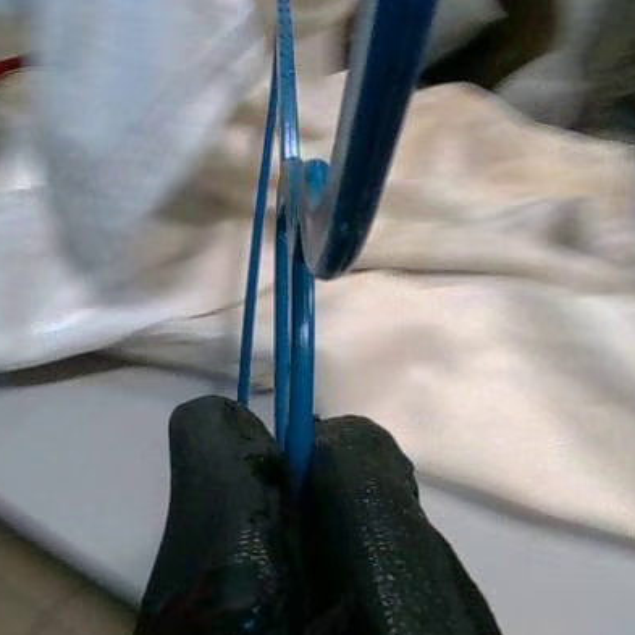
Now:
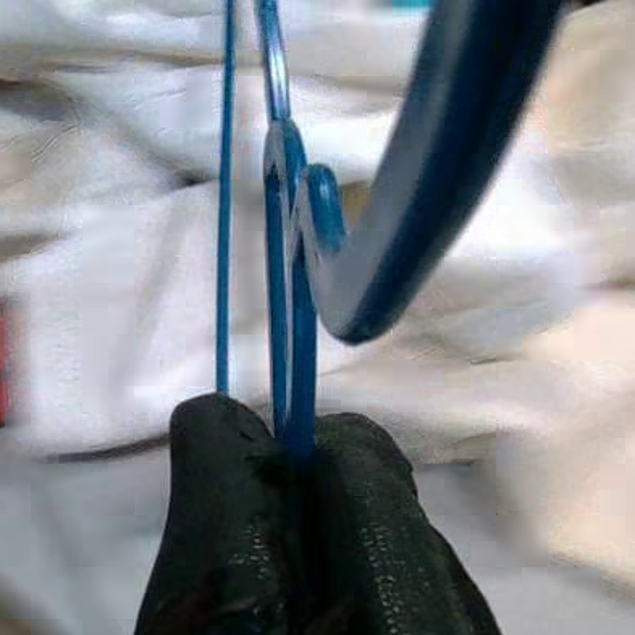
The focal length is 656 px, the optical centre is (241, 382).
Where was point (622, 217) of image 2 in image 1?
[423, 229]
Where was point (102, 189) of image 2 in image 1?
[25, 180]
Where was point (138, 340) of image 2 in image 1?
[48, 282]
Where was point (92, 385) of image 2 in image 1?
[13, 313]
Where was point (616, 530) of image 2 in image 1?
[395, 427]
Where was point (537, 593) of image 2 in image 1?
hidden
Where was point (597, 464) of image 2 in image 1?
[384, 384]
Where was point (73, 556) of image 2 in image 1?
out of view
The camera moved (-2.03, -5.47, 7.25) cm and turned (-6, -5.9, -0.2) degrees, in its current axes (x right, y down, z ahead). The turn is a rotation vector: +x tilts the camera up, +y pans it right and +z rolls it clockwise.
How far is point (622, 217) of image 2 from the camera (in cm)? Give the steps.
Match in image 1: (423, 229)
Lens distortion: small
Corrected for the turn = (423, 229) rotated by (6, 5.9, 0.2) degrees = (506, 148)
Shift in x = 506 − 622 = -116 px
Pixels from centre = 506 − 241 = 265 px
Depth = (focal length × move right − pixels from centre × move ahead) ÷ shift = (656 × (-2.03) − 265 × 7.25) ÷ (-116) = (-1331.68 − 1921.25) ÷ (-116) = -3252.93 ÷ (-116) = 28.0 cm
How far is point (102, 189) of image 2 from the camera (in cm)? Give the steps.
Match in image 1: (25, 180)
Lens distortion: small
Corrected for the turn = (25, 180) rotated by (6, 5.9, 0.2) degrees = (92, 108)
Shift in y = 108 − 189 = -81 px
Pixels from centre = 108 − 382 = -274 px
Depth = (focal length × move down − pixels from centre × move ahead) ÷ shift = (656 × (-5.47) − (-274) × 7.25) ÷ (-81) = (-3588.32 − (-1986.5)) ÷ (-81) = -1601.82 ÷ (-81) = 19.8 cm
